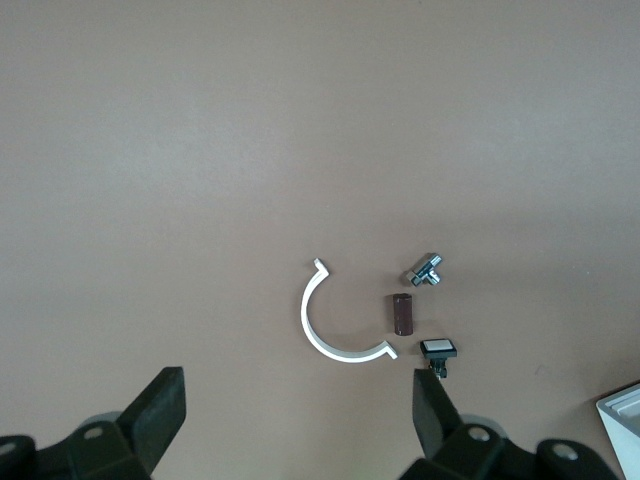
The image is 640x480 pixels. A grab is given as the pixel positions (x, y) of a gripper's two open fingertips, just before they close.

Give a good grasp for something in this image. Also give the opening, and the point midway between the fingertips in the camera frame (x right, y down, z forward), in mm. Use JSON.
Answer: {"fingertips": [[415, 258], [437, 286]], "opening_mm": 59, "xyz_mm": [161, 44, 604]}

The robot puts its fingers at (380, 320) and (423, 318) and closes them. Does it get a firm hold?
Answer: Yes

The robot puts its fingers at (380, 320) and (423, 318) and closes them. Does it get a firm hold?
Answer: Yes

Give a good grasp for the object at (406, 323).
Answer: [[386, 314], [416, 311]]

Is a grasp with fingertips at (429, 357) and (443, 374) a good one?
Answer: No

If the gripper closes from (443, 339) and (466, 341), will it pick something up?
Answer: No

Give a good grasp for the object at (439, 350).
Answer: [[422, 362], [458, 341]]

